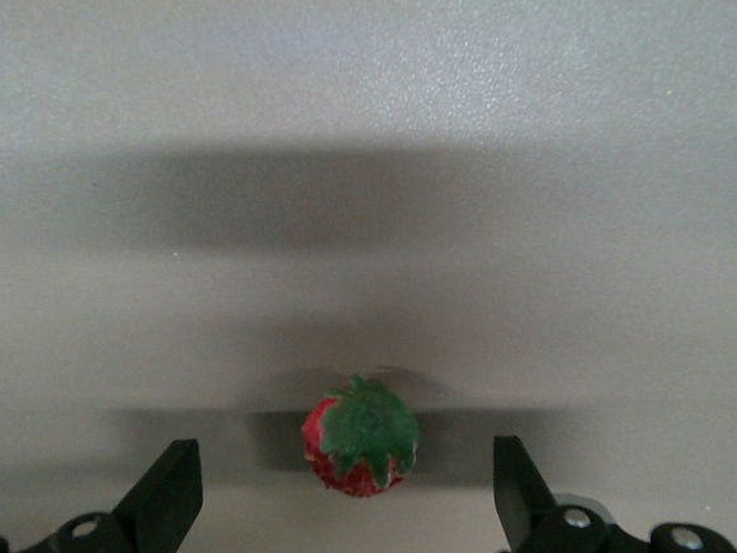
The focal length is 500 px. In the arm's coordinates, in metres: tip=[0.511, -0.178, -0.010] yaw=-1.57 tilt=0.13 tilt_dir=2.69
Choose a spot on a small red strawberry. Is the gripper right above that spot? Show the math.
Small red strawberry: at (361, 429)
Spot straight below the gripper: (347, 445)
Gap right in the image ~ 0.007 m
Gap up in the image ~ 0.021 m
Image right, in the arm's axes = (cos(yaw), sin(yaw)) = (cos(-1.57), sin(-1.57)) = (0.001, -1.000)
Image up, in the arm's axes = (-sin(yaw), cos(yaw)) = (1.000, 0.001)
Move = gap right * image right + gap up * image up = 0.007 * (0.001, -1.000) + 0.021 * (1.000, 0.001) = (0.021, -0.007) m
Goal = tip + move = (0.511, -0.178) + (0.021, -0.007) = (0.532, -0.185) m
Distance to move = sqrt(0.021**2 + (-0.007)**2) = 0.022 m
Lined up (within 0.02 m)? 0.022 >= 0.02, so no
